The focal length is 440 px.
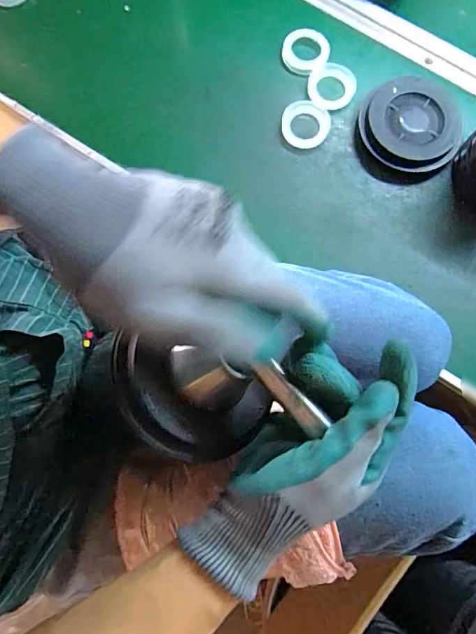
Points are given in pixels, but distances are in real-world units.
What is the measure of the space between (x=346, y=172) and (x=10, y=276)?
390 mm

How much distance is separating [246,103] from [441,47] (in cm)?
26.3

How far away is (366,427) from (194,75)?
19.89 inches

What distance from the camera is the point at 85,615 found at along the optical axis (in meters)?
0.273

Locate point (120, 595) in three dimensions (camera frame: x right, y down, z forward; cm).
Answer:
(-7.2, 16.9, 27.4)

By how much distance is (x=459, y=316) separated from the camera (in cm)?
51.1

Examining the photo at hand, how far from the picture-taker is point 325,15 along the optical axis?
56.9cm

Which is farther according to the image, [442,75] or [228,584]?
[442,75]

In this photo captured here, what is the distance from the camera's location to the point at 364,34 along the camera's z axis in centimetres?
56.1

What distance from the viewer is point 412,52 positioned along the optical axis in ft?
1.805

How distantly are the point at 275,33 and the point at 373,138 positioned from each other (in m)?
0.195

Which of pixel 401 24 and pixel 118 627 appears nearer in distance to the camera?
pixel 118 627

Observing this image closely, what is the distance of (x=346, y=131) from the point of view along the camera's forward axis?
1.762ft

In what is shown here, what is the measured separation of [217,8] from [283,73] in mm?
133

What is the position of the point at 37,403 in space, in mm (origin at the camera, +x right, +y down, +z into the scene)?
(-164, 70, 364)

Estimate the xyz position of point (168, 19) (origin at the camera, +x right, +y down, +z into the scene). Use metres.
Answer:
(-0.092, -0.392, 0.569)

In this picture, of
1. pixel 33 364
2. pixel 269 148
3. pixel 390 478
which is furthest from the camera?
pixel 269 148

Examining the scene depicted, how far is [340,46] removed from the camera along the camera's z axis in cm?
55.0

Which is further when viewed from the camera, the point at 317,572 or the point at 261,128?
the point at 261,128

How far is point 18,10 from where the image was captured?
1.870 ft

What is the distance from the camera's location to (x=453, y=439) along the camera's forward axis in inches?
13.53

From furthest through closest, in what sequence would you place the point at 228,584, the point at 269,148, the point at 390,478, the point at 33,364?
the point at 269,148, the point at 33,364, the point at 390,478, the point at 228,584

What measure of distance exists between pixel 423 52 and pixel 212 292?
0.538 metres
